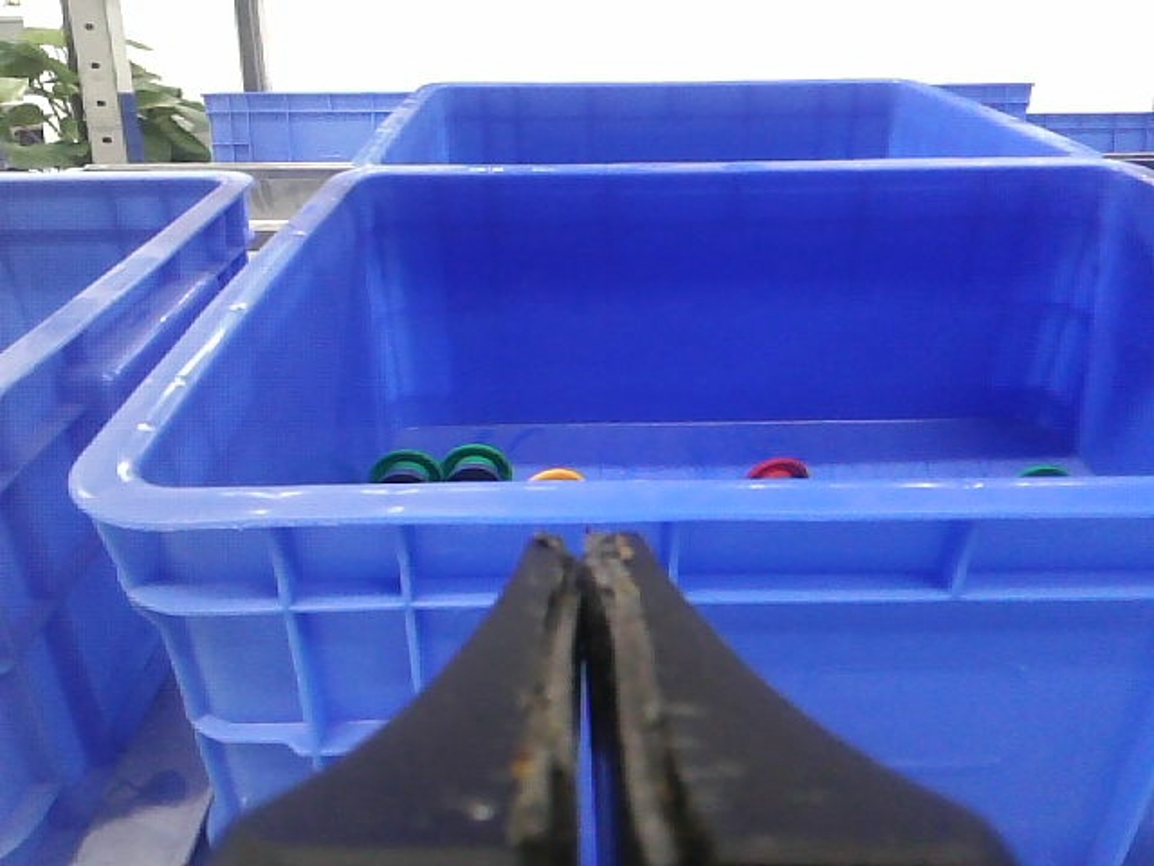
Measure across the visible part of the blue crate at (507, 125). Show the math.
Actual span ≈ 43.2 cm
Edge pixels: (382, 125), (1015, 119)
Span in pixels = √((1015 − 382)² + (125 − 119)²) = 633 px
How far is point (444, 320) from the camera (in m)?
0.515
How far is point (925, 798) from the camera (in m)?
0.062
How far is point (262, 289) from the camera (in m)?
0.324
